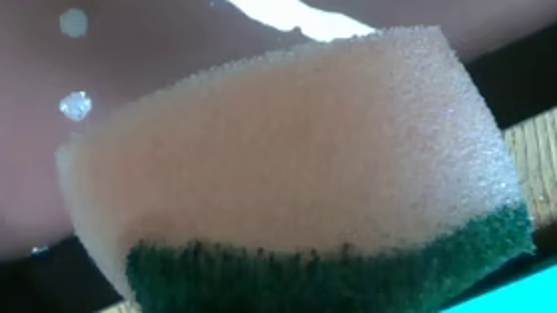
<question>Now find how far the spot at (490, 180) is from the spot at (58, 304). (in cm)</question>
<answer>17.5 cm.</answer>
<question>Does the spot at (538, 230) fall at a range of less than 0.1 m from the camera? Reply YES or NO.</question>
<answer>NO.</answer>
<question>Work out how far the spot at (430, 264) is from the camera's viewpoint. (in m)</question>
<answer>0.073 m.</answer>
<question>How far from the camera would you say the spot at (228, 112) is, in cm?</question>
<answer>7.3 cm.</answer>
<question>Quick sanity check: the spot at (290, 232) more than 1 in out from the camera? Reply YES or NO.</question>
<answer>YES.</answer>
